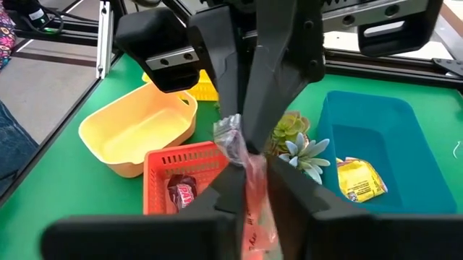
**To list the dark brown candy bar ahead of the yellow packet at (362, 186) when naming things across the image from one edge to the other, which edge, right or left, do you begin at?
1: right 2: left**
2

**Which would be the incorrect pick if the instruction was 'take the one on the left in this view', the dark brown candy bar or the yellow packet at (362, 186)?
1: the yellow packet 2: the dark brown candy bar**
1

